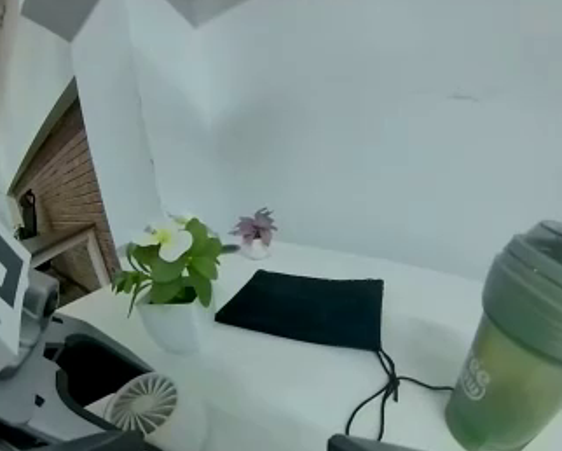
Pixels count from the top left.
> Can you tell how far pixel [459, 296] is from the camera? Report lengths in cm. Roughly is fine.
About 34 cm
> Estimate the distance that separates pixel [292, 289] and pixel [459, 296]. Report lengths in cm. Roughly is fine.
About 25 cm
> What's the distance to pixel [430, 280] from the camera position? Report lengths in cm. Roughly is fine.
About 39 cm
